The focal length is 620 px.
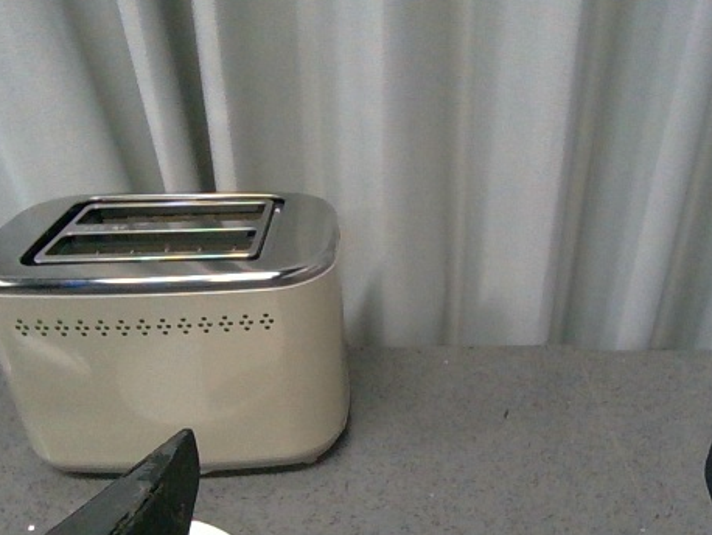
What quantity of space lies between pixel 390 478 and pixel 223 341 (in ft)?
0.56

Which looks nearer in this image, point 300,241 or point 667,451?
point 300,241

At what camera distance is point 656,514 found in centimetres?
42.8

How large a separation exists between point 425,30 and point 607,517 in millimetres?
410

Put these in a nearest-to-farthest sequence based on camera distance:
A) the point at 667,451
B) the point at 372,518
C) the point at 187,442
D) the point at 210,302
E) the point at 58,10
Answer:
the point at 187,442 → the point at 210,302 → the point at 372,518 → the point at 667,451 → the point at 58,10

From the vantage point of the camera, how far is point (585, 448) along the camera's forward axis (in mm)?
493

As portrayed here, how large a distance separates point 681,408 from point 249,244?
406mm

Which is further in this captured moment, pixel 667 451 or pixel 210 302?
pixel 667 451

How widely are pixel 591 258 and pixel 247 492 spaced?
1.327 ft

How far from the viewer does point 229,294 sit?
401 millimetres

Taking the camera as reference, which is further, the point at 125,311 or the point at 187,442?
the point at 125,311

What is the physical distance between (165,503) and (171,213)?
1.451ft

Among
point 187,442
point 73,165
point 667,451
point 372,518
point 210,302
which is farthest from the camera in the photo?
point 73,165

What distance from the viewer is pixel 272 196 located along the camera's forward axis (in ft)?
1.69

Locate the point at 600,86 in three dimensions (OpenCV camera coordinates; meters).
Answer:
(0.219, -0.162, 0.551)

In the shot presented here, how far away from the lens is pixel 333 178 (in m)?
0.61

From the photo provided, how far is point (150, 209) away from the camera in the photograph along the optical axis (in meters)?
0.50

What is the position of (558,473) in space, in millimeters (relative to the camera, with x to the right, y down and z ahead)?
(159, 162, 469)

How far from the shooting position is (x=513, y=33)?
0.52m

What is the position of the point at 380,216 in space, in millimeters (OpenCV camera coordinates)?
(23, -48, 594)

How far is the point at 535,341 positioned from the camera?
64.0cm

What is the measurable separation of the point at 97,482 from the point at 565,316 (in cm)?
47.5

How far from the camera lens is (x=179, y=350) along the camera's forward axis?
0.42 meters
